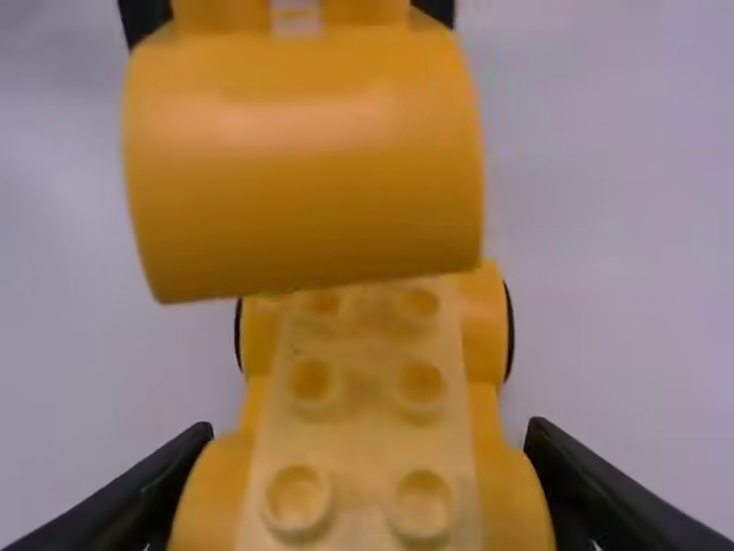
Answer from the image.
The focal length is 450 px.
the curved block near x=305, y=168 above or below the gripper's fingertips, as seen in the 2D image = above
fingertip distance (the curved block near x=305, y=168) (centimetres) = 7.1
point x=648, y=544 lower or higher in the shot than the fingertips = lower
